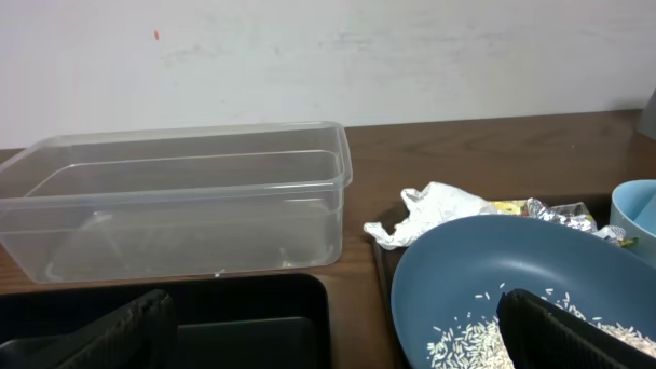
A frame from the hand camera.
measured fingertip distance to the dark-blue bowl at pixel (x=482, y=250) ... 25.3cm
